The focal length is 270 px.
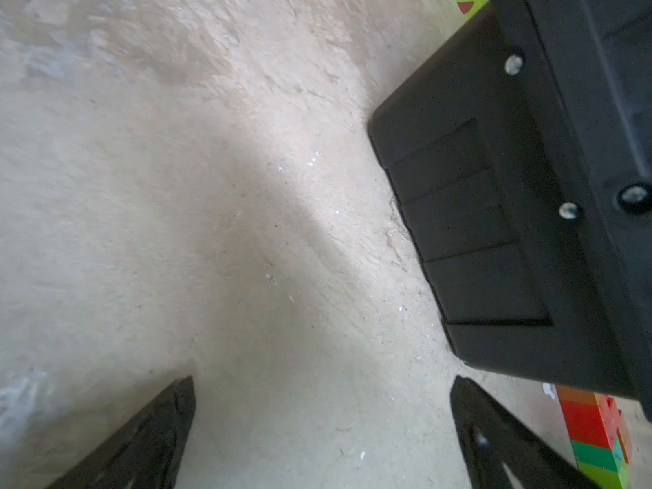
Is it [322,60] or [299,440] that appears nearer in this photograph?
[299,440]

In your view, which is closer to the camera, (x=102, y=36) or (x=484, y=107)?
(x=102, y=36)

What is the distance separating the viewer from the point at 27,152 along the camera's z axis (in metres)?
0.09

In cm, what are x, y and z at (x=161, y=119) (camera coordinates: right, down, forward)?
(-6.8, -4.8, 11.2)

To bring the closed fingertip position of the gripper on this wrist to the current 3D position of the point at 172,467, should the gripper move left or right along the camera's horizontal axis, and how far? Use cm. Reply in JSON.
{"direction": "left", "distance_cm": 4.7}

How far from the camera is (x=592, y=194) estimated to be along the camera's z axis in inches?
4.17

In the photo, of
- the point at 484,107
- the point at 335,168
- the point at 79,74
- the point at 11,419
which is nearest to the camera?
the point at 11,419

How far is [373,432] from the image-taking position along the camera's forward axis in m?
0.14

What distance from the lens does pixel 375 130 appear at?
0.599ft

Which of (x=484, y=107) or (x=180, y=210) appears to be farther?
(x=484, y=107)

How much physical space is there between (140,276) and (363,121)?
16.0 centimetres

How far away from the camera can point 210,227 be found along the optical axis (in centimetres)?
11.5

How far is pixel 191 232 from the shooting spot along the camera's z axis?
111 millimetres

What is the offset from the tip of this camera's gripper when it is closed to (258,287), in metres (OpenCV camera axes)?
(-0.030, -0.031, 0.027)

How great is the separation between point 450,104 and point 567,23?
0.05 meters

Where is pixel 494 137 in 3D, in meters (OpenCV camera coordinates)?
(0.081, -0.048, 0.132)

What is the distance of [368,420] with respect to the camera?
0.471 ft

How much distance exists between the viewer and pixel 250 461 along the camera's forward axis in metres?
0.11

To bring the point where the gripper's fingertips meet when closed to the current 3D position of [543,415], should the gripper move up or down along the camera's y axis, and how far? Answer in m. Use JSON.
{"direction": "down", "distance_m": 0.105}

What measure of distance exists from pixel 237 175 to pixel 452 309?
155mm

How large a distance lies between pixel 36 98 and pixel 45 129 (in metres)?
0.01

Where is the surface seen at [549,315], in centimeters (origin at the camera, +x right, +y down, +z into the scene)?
(11.4, 3.4, 14.0)

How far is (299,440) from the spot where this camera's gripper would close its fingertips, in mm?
41

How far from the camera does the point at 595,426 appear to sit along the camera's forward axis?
0.27 meters

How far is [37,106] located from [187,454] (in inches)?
4.76

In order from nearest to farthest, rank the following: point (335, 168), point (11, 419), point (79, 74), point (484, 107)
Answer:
point (11, 419) < point (79, 74) < point (484, 107) < point (335, 168)

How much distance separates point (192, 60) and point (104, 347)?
117 mm
